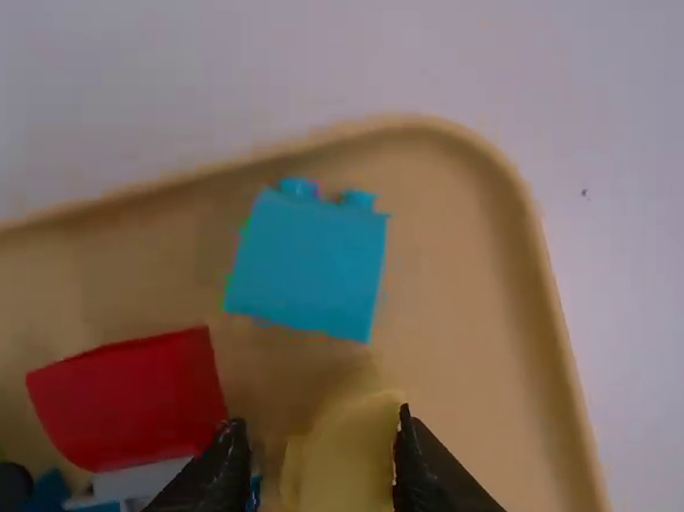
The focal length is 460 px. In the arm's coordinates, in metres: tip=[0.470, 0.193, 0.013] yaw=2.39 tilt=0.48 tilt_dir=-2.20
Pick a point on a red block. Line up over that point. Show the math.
Red block: pixel (128, 403)
Spot straight below the gripper: (320, 442)
Error right in the picture ≈ -0.044 m
Error up in the picture ≈ 0.006 m
Picture right, in the arm's axes = (cos(yaw), sin(yaw)) = (cos(2.39), sin(2.39)) = (-0.731, 0.683)
Picture up, in the arm's axes = (-sin(yaw), cos(yaw)) = (-0.683, -0.731)
Move = error right × picture right + error up × picture up = -0.044 × (-0.731, 0.683) + 0.006 × (-0.683, -0.731) = (0.028, -0.034) m
Goal = tip + move = (0.470, 0.193) + (0.028, -0.034) = (0.498, 0.159) m
Length of the move = √(0.028² + (-0.034)²) = 0.044 m
Lined up before the move (within 0.02 m)? 0.044 ≥ 0.02, so no
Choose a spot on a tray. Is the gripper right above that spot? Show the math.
Tray: pixel (32, 291)
Spot straight below the gripper: (320, 442)
Error right in the picture ≈ -0.083 m
Error up in the picture ≈ 0.032 m
Picture right, in the arm's axes = (cos(yaw), sin(yaw)) = (cos(2.39), sin(2.39)) = (-0.731, 0.683)
Picture up, in the arm's axes = (-sin(yaw), cos(yaw)) = (-0.683, -0.731)
Move = error right × picture right + error up × picture up = -0.083 × (-0.731, 0.683) + 0.032 × (-0.683, -0.731) = (0.039, -0.080) m
Goal = tip + move = (0.470, 0.193) + (0.039, -0.080) = (0.509, 0.113) m
Length of the move = √(0.039² + (-0.080)²) = 0.089 m
Lined up (within 0.02 m)? 0.089 ≥ 0.02, so no
